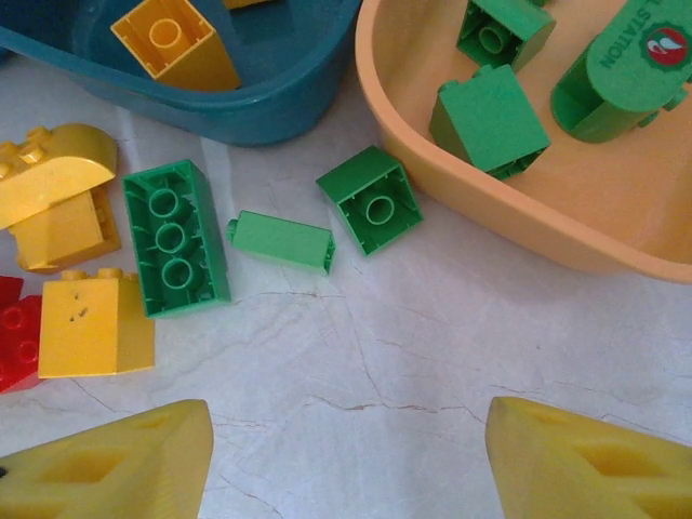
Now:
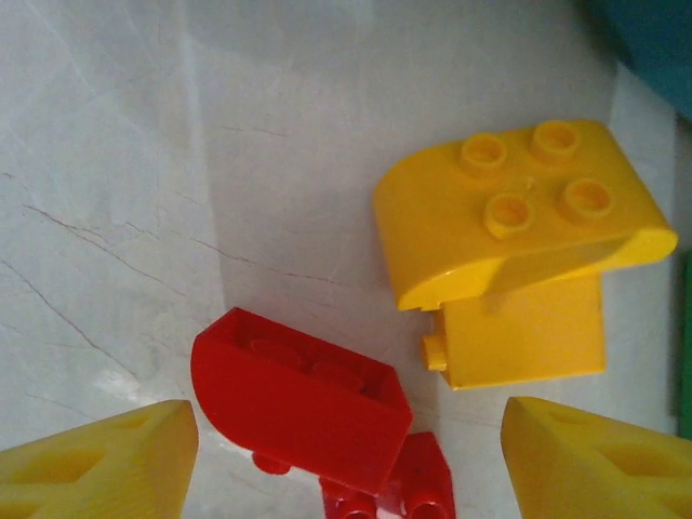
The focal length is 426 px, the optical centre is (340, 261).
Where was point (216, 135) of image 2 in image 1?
out of view
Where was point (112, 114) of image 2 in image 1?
out of view
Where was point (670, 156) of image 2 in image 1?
[152, 132]
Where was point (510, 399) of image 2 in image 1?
on the gripper
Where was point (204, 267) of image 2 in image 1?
out of view
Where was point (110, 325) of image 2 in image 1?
out of view
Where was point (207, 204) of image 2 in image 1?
out of view
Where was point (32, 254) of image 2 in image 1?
out of view
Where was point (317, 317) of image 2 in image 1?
out of view
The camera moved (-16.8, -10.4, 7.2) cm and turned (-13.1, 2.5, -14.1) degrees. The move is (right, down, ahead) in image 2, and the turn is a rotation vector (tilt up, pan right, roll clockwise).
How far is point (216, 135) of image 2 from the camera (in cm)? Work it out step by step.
In image 1: out of view, so can't triangulate
Estimated depth: about 11.3 cm
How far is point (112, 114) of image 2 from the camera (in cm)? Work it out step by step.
In image 1: out of view, so can't triangulate
Estimated depth: about 11.2 cm
